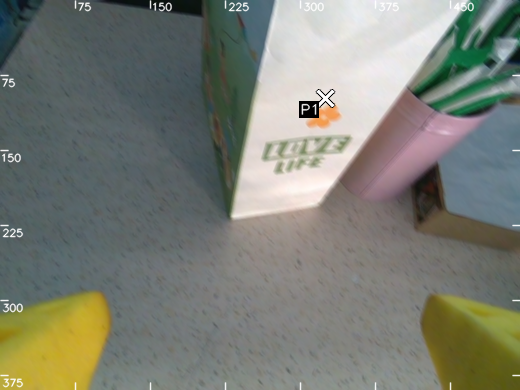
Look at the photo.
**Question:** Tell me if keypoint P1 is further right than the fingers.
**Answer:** yes

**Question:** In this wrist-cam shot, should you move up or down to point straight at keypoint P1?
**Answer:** up

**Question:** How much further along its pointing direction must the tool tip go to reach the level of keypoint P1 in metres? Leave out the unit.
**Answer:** 0.149

